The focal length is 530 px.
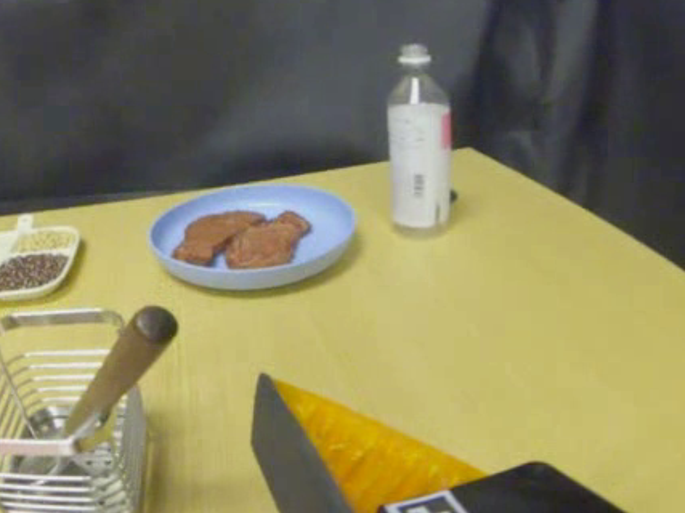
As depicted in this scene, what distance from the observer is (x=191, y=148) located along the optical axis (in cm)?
74.1

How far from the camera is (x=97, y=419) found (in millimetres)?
177

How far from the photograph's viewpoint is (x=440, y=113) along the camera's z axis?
46.4 centimetres

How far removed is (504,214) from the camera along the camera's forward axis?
58.3 cm

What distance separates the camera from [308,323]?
0.400 m

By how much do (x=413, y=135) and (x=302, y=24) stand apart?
1.150 ft

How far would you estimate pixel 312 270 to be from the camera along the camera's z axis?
1.452 feet

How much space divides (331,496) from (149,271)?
414 millimetres

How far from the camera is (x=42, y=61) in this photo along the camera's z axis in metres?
0.617

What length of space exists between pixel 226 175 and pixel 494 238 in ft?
1.399

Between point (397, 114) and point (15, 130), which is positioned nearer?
point (397, 114)

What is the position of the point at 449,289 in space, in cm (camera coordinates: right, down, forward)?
(9.4, 3.3, 44.5)

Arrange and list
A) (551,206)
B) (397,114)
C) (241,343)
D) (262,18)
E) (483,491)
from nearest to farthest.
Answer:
1. (483,491)
2. (241,343)
3. (397,114)
4. (551,206)
5. (262,18)

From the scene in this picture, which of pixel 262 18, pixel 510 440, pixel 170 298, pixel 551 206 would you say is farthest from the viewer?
pixel 262 18

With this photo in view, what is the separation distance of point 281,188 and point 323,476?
496 millimetres

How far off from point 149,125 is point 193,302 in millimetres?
421

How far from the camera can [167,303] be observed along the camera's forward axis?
16.36 inches

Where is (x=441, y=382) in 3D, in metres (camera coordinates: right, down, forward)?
(0.071, 0.094, 0.338)

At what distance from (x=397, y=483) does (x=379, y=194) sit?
21.86 inches

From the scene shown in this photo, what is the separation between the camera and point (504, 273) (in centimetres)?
46.6

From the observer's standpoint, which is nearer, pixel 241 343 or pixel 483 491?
pixel 483 491

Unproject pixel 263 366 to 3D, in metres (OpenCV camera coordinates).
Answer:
(-0.049, 0.086, 0.351)
